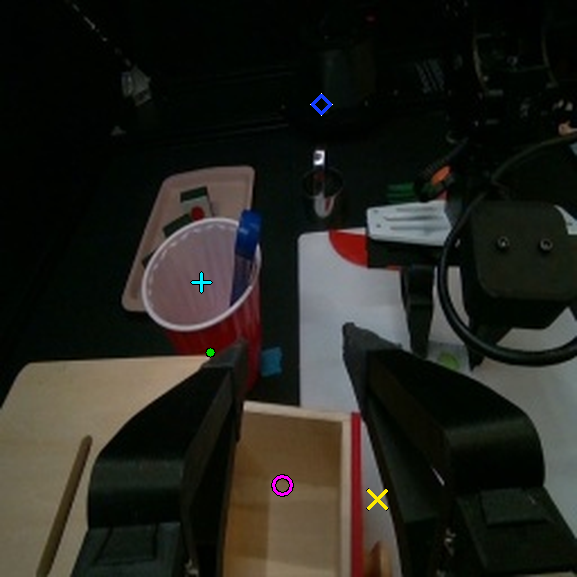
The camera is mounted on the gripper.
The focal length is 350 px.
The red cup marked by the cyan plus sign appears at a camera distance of 13 inches.
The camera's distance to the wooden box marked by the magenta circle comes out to 11 inches.
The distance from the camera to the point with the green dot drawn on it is 10 inches.
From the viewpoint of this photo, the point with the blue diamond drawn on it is 22 inches away.
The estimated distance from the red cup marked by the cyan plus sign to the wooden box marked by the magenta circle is 6 inches.
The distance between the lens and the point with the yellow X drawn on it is 10 inches.
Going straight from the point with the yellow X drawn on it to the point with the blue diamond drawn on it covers 18 inches.
